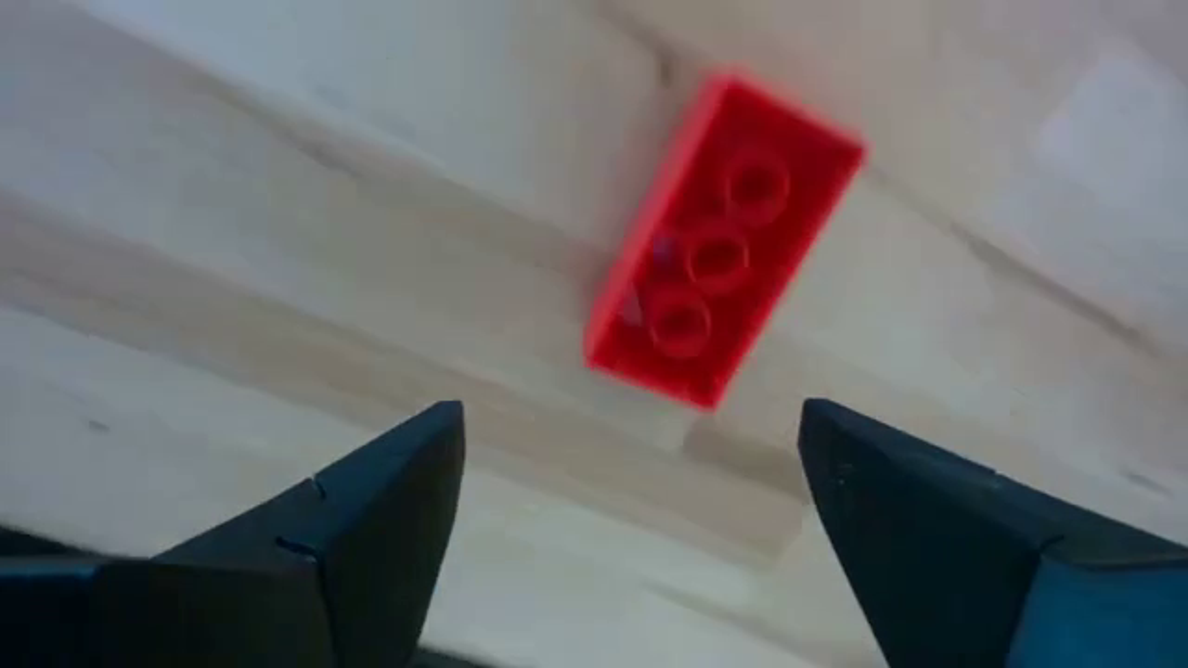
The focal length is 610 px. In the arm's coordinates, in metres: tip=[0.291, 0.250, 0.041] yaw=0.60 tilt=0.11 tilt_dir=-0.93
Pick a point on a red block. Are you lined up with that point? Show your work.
Red block: pixel (723, 242)
Spot straight below the gripper: (633, 320)
Error right in the picture ≈ 0.016 m
Error up in the picture ≈ 0.025 m
Picture right, in the arm's axes = (cos(yaw), sin(yaw)) = (cos(0.60), sin(0.60)) = (0.825, 0.565)
Picture up, in the arm's axes = (-sin(yaw), cos(yaw)) = (-0.565, 0.825)
Move = error right * picture right + error up * picture up = 0.016 * (0.825, 0.565) + 0.025 * (-0.565, 0.825) = (-0.001, 0.030) m
Target = tip + move = (0.291, 0.250) + (-0.001, 0.030) = (0.290, 0.280) m
Distance to move = sqrt((-0.001)^2 + 0.030^2) = 0.030 m
Lined up (within 0.02 m)? 0.030 >= 0.02, so no
